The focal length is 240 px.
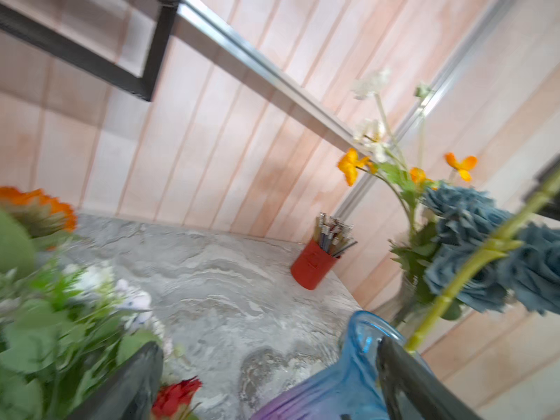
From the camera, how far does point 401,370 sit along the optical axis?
0.076m

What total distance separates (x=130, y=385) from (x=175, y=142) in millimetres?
481

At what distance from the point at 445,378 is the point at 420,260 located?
1.614 ft

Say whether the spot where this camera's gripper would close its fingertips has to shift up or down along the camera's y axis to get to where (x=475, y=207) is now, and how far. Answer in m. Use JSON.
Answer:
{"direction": "up", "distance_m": 0.056}

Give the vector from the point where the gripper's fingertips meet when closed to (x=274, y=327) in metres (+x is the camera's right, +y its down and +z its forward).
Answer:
(-0.007, 0.168, 0.375)

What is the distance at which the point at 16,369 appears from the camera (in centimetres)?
17.7

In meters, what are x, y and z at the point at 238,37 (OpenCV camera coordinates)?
(-0.071, -0.271, 0.400)

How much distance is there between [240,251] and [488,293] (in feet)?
1.556

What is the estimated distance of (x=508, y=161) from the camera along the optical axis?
0.643 metres

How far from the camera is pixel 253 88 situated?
0.511m

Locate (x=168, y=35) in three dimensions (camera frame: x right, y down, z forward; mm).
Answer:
(-129, -186, 267)

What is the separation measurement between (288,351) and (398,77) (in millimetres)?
724

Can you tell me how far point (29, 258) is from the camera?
0.835ft

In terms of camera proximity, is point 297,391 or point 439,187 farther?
point 439,187

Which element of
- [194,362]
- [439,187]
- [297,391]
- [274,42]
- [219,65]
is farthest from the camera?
[274,42]

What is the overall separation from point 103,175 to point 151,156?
94mm

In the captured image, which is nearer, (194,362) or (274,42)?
(194,362)

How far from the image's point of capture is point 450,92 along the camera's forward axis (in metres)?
0.759

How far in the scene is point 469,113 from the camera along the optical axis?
0.719 m

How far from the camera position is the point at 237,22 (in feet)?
1.414

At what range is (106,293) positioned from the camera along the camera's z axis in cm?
22.9

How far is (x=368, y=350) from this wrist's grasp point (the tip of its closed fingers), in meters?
0.147

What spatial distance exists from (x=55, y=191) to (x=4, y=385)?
34.1cm

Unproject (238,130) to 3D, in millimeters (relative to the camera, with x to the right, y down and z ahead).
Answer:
(-97, -169, 542)

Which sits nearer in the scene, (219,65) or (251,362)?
(251,362)

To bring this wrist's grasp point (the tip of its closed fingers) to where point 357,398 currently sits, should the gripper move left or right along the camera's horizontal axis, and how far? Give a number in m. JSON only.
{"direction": "right", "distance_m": 0.069}

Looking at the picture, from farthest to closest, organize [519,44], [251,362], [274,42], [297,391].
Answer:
[519,44], [274,42], [251,362], [297,391]
